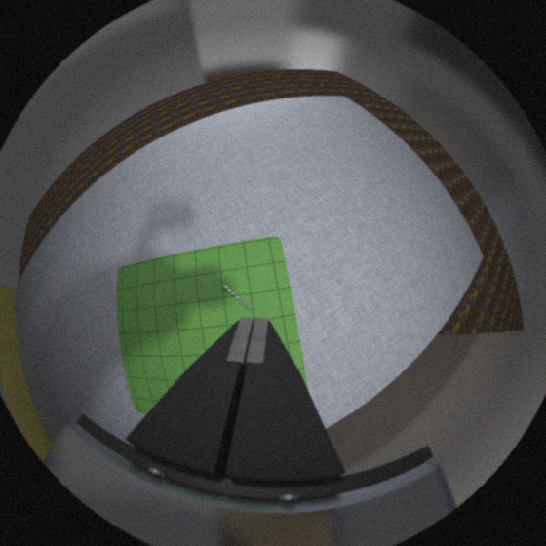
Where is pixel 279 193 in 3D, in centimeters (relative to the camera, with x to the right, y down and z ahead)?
(1.2, -14.6, 31.9)

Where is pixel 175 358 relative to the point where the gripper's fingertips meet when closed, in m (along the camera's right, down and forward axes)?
(-0.144, 0.101, 0.138)

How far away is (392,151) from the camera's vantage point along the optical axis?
38.1 centimetres

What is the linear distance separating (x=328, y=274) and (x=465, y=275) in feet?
1.351

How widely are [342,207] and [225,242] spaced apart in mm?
222

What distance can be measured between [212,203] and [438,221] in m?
0.532

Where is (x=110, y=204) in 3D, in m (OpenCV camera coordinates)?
(-0.404, -0.171, 0.314)

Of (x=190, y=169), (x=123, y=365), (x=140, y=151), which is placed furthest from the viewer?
(x=140, y=151)

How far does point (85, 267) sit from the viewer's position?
0.273m

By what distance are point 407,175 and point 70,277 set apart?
91.7cm

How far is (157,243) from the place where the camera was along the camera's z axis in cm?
28.9

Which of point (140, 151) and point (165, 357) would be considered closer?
point (165, 357)

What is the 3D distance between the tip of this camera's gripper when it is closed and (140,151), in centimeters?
59.7

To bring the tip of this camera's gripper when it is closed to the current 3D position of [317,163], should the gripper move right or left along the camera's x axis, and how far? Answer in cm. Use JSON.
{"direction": "right", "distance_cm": 10.6}

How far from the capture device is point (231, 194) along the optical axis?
1.037 ft

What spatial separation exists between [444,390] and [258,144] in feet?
2.963

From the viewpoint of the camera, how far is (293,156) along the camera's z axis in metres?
0.347

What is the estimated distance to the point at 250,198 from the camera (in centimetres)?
31.5

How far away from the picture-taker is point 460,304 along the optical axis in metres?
1.201

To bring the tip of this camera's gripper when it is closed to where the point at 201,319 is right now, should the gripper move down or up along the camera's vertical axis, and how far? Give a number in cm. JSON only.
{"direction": "down", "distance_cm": 3.6}

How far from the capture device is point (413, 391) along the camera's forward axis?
0.442 meters

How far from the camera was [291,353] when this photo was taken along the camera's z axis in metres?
0.252

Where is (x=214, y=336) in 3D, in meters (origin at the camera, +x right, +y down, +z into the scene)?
(-0.088, 0.095, 0.255)

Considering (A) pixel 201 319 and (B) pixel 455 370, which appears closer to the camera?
(A) pixel 201 319

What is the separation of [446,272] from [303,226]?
352 millimetres

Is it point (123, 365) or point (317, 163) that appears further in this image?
point (317, 163)

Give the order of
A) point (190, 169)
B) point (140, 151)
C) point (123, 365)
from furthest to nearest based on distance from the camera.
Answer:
1. point (140, 151)
2. point (190, 169)
3. point (123, 365)
